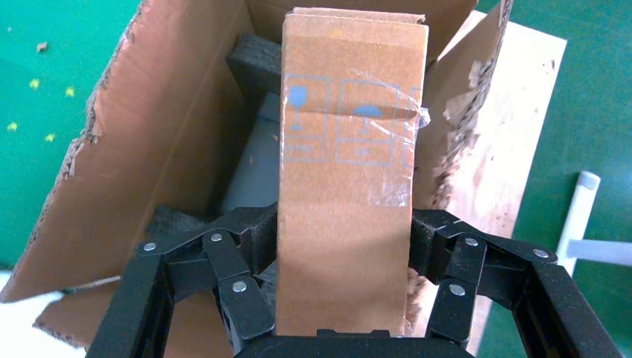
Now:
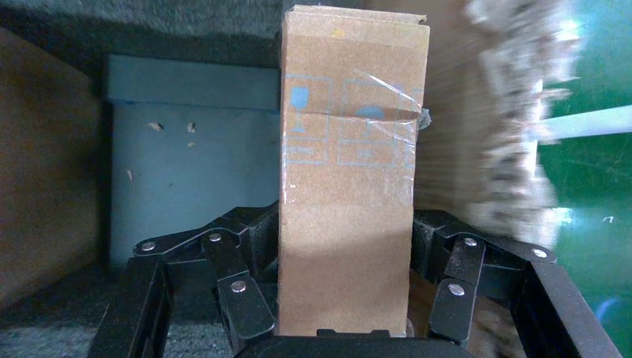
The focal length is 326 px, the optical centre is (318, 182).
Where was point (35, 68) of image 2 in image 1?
[231, 89]
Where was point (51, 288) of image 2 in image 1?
[188, 208]
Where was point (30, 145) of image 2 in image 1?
[213, 127]
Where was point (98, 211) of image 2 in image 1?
[224, 177]
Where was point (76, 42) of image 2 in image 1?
[258, 81]
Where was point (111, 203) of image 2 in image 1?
[233, 174]
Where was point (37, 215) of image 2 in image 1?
[200, 165]
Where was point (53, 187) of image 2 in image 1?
[211, 153]
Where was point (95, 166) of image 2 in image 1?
[233, 150]
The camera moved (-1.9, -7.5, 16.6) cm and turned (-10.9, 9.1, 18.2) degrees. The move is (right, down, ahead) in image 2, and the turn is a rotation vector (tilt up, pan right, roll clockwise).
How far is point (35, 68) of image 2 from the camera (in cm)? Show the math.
Match in image 1: (231, 89)
Lens distortion: small
Corrected for the turn = (231, 89) rotated by (10.9, -9.1, -18.2) degrees = (125, 56)
Parallax in x = 125 - 35 = 90 px
Pixels from centre = 125 - 318 = -193 px
Depth = (focal length × move right - pixels from centre × move ahead) / parallax = (326 × (-1.9) - (-193) × 16.6) / 90 = (-619.4 - (-3203.8)) / 90 = 2584.4 / 90 = 28.7 cm
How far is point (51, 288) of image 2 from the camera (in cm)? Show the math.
Match in image 1: (188, 208)
Lens distortion: small
Corrected for the turn = (188, 208) rotated by (10.9, -9.1, -18.2) degrees = (132, 197)
Parallax in y = 197 - 288 = -91 px
Pixels from centre = 197 - 182 = 15 px
Depth = (focal length × move down - pixels from centre × move ahead) / parallax = (326 × (-7.5) - 15 × 16.6) / (-91) = (-2445 - 249) / (-91) = -2694 / (-91) = 29.6 cm
